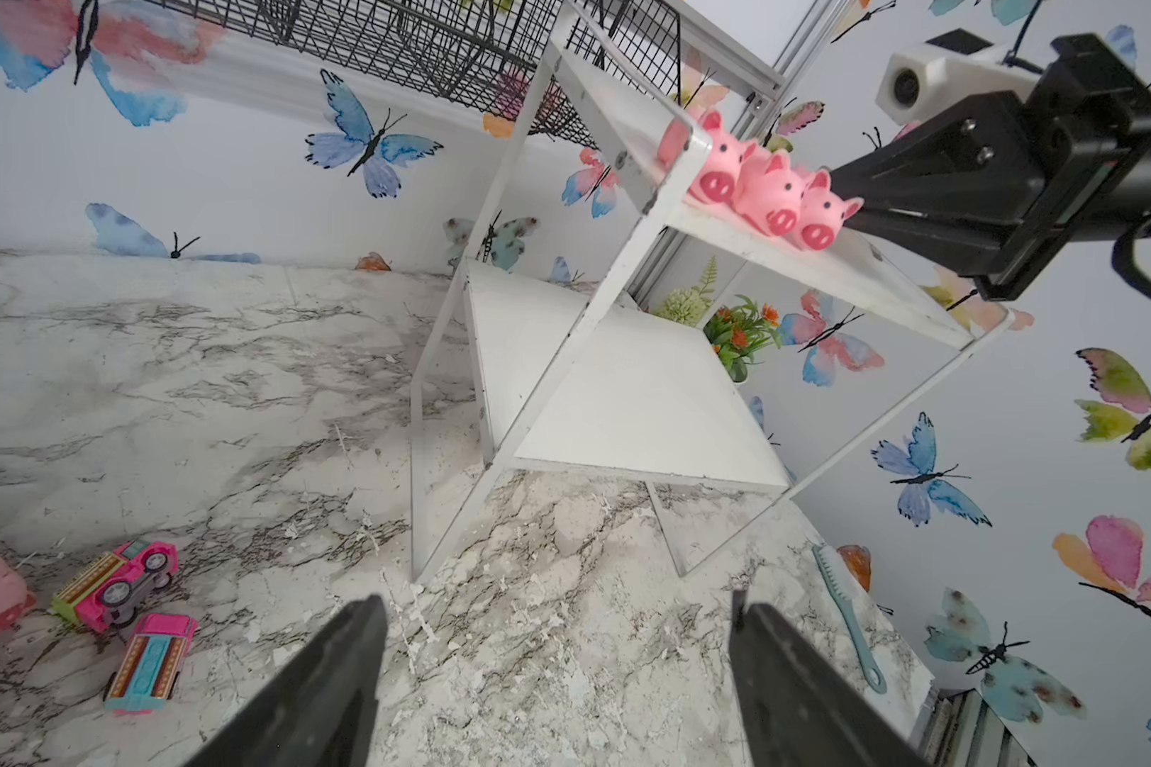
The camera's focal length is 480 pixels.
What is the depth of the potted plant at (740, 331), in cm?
62.3
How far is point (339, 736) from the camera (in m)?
0.083
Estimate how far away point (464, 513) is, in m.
0.322
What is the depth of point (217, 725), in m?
0.274
